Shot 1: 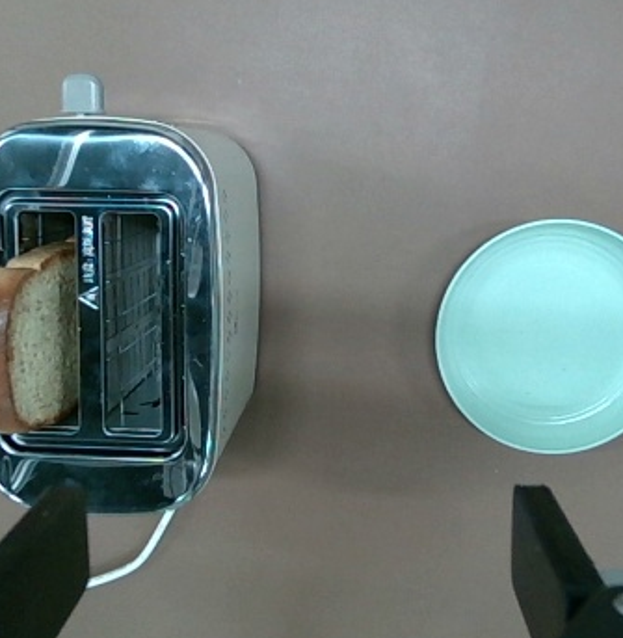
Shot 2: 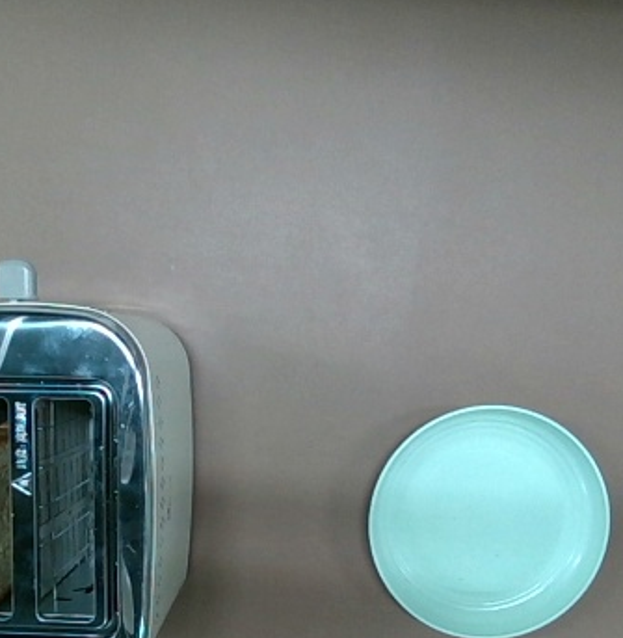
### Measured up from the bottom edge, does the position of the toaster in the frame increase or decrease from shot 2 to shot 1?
increase

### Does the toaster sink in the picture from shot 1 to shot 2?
yes

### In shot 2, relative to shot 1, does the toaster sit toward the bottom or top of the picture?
bottom

